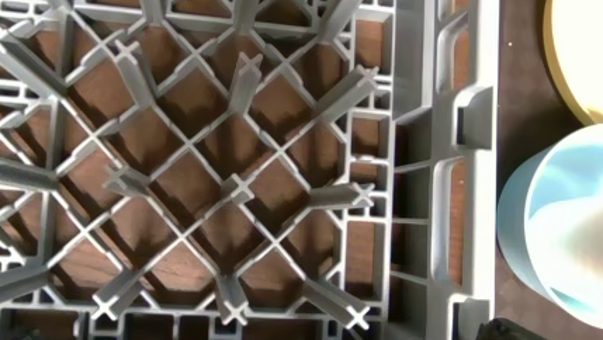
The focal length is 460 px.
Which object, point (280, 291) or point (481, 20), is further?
point (280, 291)

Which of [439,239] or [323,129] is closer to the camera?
[439,239]

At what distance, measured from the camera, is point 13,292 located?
0.209 metres

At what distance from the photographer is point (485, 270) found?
20.6cm

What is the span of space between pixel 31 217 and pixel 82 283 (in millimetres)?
49

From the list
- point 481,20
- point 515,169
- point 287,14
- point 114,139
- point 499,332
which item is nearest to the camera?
point 499,332

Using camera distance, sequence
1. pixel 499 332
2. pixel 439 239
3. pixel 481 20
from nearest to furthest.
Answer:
pixel 499 332 → pixel 481 20 → pixel 439 239

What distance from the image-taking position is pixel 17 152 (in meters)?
0.247

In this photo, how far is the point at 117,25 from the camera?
0.270 m

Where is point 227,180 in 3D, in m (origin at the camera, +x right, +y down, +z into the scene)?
(-0.045, 0.006, 0.270)

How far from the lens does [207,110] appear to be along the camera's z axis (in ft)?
0.917

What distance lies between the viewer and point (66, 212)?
0.814 feet

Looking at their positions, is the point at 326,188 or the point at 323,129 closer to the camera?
the point at 326,188

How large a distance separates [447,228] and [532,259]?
0.189ft

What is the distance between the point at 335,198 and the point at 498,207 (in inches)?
5.05

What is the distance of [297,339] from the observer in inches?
10.98

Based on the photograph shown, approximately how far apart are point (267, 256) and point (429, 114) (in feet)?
0.412

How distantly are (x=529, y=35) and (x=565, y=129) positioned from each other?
0.231 feet

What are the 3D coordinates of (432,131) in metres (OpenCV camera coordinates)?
(0.069, -0.020, 0.254)

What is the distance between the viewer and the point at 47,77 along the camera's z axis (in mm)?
227

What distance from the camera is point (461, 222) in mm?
255

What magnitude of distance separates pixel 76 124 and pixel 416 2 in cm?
21.2

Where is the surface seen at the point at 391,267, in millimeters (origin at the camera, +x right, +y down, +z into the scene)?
(55, 61, 290)
